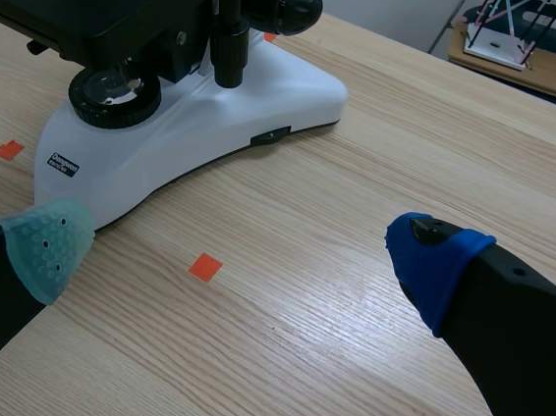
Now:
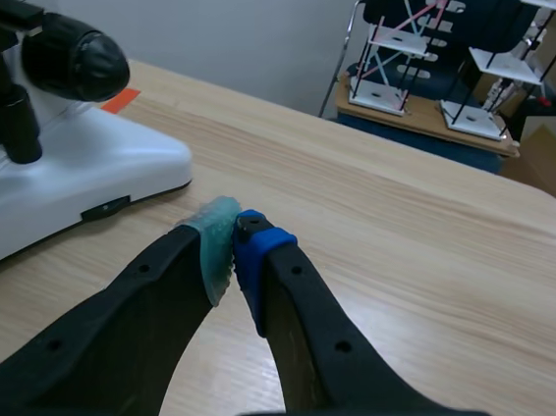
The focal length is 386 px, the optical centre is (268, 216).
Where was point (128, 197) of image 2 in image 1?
[289, 128]
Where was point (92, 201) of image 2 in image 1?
[261, 128]
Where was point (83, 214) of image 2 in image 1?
[252, 139]
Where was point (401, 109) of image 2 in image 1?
[522, 63]
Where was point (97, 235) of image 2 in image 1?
[260, 160]
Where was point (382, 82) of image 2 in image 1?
[506, 31]
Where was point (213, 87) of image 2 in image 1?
[352, 27]
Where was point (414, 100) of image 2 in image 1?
[538, 54]
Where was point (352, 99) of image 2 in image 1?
[467, 48]
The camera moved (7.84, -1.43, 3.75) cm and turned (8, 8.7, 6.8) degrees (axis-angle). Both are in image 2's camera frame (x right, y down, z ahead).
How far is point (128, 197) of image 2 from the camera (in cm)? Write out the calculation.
Same point in image 1: (289, 128)
Lens distortion: small
Corrected for the turn = (289, 128) rotated by (-8, -8.7, -6.8) degrees = (223, 185)
Disparity in x = 223 - 128 = 95 px
Pixels from centre = 223 - 268 = -45 px
Depth = (focal length * move right - pixels from centre * move ahead) / disparity = (386 * 7.84 - (-45) * 3.75) / 95 = (3026.24 - (-168.75)) / 95 = 3194.99 / 95 = 33.6 cm
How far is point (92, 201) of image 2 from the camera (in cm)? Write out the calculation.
Same point in image 1: (261, 128)
Lens distortion: small
Corrected for the turn = (261, 128) rotated by (-8, -8.7, -6.8) degrees = (195, 187)
Disparity in x = 195 - 92 = 103 px
Pixels from centre = 195 - 268 = -73 px
Depth = (focal length * move right - pixels from centre * move ahead) / disparity = (386 * 7.84 - (-73) * 3.75) / 103 = (3026.24 - (-273.75)) / 103 = 3299.99 / 103 = 32.0 cm
